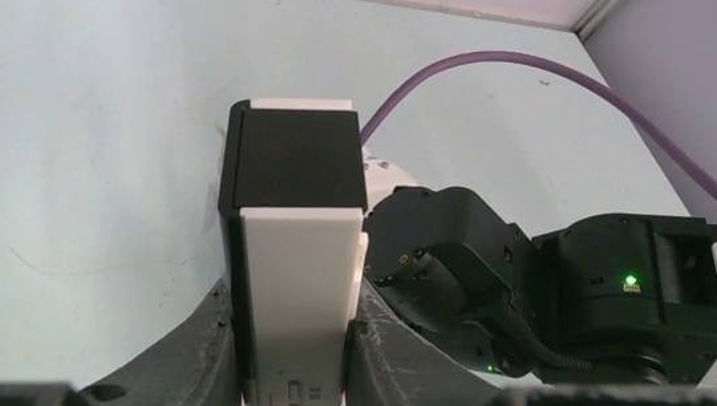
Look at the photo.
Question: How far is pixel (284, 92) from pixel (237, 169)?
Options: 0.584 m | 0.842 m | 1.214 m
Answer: 0.584 m

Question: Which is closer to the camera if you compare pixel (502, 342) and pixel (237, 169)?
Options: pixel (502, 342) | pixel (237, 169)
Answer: pixel (237, 169)

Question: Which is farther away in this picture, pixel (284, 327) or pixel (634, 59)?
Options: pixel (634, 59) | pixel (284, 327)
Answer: pixel (634, 59)

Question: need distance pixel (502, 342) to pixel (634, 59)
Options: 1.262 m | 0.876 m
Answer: 0.876 m

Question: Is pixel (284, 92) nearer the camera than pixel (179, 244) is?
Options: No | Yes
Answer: No

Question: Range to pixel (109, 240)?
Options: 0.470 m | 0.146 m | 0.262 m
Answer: 0.470 m

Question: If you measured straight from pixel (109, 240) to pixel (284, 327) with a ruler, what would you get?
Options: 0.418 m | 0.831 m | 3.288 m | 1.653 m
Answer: 0.418 m

